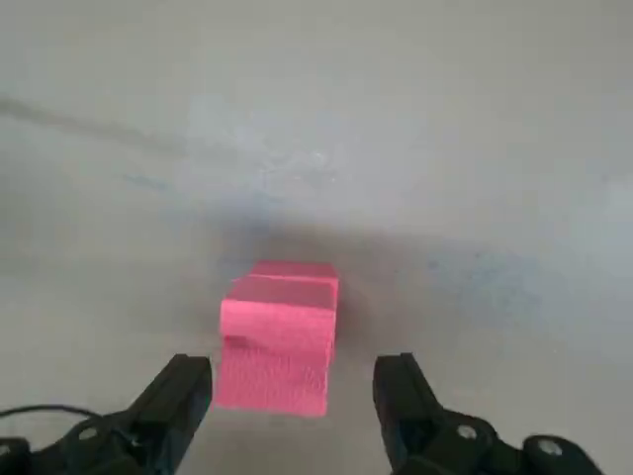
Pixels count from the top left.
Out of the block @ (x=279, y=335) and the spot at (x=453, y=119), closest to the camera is the block @ (x=279, y=335).
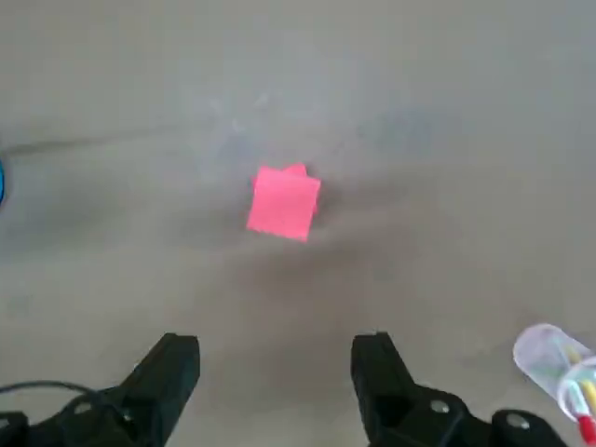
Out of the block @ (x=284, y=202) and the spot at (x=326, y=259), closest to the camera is the block @ (x=284, y=202).
